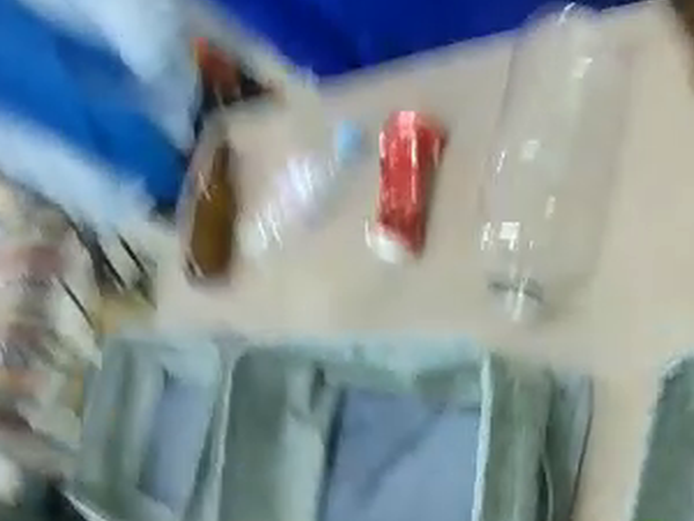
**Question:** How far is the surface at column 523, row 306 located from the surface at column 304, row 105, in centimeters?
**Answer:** Best guess: 45.6 cm.

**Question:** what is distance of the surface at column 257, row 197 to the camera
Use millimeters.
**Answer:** That's 993 mm.

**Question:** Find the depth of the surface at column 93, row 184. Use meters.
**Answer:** It's about 1.194 m away.

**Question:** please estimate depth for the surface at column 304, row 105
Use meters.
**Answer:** I'd estimate 0.980 m.

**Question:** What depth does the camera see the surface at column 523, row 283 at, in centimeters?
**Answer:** Close to 62.9 cm.

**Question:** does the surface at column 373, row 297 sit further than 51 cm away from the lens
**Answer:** Yes.

